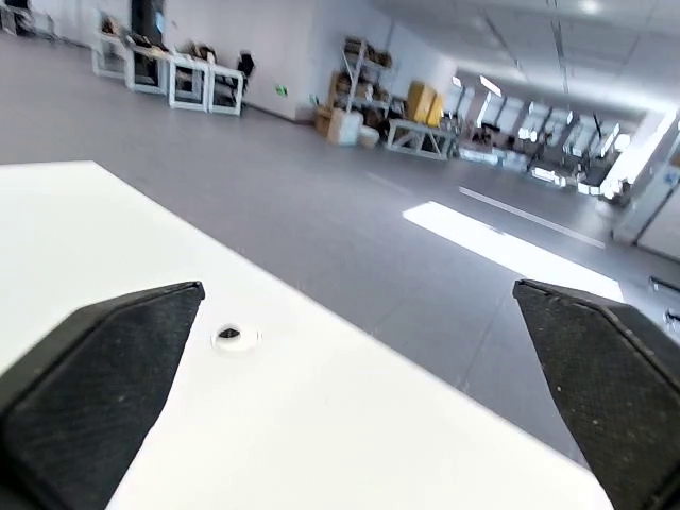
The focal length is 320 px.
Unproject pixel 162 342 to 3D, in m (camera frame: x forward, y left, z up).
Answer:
(0.080, 0.048, -0.018)

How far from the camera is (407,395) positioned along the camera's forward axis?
0.397 m

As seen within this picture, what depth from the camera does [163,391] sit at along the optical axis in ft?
0.267

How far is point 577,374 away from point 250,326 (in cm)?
41.2

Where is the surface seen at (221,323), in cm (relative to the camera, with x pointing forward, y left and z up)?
(42.7, 17.6, -7.0)

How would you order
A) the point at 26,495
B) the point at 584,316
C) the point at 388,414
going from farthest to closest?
1. the point at 388,414
2. the point at 584,316
3. the point at 26,495

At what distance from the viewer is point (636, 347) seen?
2.34 inches

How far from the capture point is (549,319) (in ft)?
0.266

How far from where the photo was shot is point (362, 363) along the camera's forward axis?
424 mm

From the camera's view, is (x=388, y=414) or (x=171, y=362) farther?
(x=388, y=414)

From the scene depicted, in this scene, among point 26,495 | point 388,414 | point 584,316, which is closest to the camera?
point 26,495

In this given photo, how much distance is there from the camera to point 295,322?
460mm

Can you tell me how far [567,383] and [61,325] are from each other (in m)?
0.107

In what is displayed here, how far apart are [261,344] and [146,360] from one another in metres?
0.352

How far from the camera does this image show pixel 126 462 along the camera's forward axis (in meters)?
0.069

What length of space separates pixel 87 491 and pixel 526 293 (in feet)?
0.353

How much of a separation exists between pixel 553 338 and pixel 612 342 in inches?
0.64

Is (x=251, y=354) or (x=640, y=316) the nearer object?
(x=640, y=316)

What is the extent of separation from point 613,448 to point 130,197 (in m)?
0.799

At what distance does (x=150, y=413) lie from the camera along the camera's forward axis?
0.077 meters

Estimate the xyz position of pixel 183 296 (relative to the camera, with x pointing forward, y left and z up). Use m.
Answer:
(0.089, 0.047, -0.007)

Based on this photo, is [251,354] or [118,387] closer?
[118,387]

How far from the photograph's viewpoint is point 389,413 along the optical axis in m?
0.370
